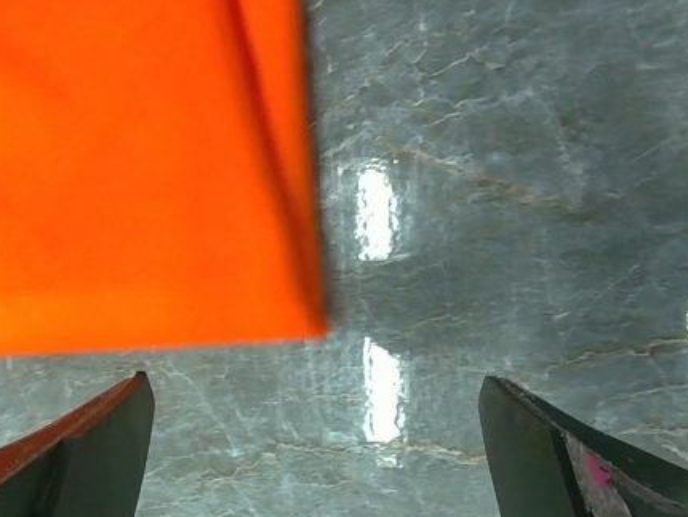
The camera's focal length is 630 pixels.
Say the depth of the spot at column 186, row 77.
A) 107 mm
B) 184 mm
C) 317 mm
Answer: B) 184 mm
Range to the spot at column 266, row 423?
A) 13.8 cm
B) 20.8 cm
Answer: B) 20.8 cm
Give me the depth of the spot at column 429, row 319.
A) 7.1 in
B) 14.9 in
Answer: A) 7.1 in
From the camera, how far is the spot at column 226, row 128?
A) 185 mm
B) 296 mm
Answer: A) 185 mm
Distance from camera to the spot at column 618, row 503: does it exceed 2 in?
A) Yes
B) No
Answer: A) Yes
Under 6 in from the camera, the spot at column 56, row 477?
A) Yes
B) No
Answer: A) Yes
